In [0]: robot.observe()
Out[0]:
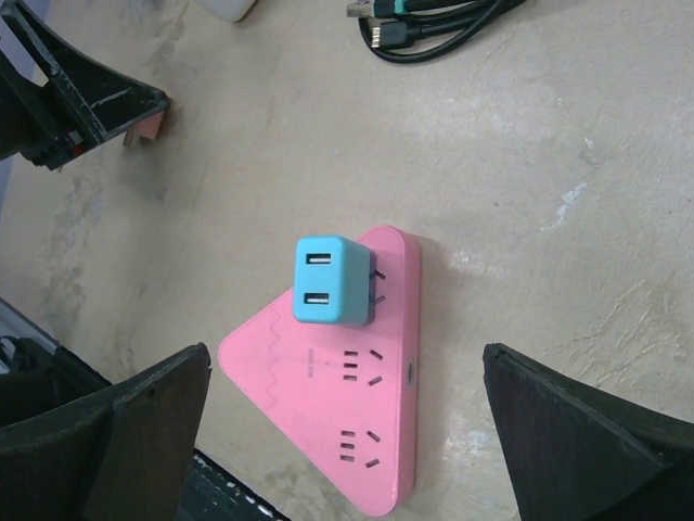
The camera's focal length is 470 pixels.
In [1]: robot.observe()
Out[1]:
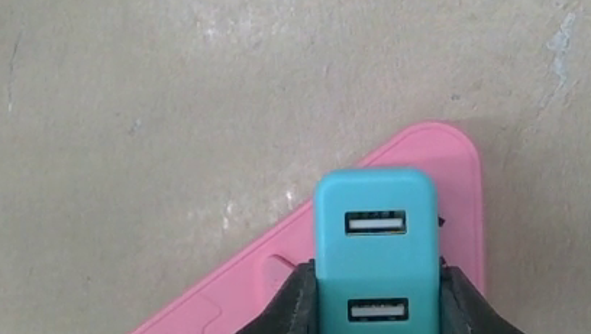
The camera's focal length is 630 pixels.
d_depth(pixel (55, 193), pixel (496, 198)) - 6.1cm
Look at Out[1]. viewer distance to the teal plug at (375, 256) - 12.8cm
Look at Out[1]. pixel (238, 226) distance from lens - 22.5cm
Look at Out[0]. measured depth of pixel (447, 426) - 25.1cm
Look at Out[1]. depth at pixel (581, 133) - 18.3cm
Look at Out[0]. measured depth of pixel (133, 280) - 42.9cm
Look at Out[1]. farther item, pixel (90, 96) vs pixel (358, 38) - pixel (90, 96)
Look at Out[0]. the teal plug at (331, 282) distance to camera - 20.9cm
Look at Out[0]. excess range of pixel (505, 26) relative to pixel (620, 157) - 3.9cm
